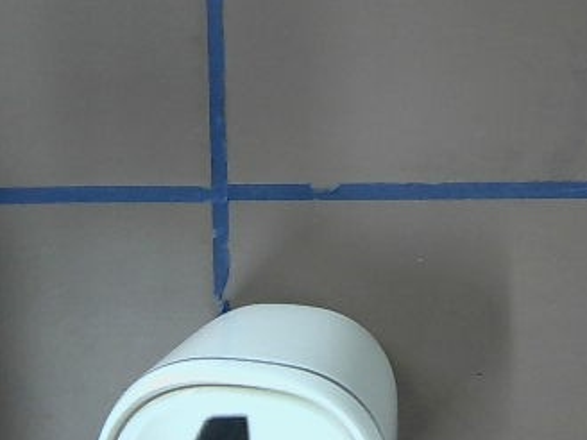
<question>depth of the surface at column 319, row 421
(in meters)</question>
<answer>Roughly 0.363 m.</answer>
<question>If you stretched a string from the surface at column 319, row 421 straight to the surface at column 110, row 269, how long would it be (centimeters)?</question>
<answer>Straight line: 19.9 cm.</answer>
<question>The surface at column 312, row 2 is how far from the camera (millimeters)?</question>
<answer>Roughly 463 mm from the viewpoint.</answer>
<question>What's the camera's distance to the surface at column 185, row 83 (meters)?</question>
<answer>The surface at column 185, row 83 sits about 0.484 m away.</answer>
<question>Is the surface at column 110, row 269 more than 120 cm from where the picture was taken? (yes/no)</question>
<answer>no</answer>
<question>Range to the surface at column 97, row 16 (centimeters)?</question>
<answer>Estimated at 48.7 cm.</answer>
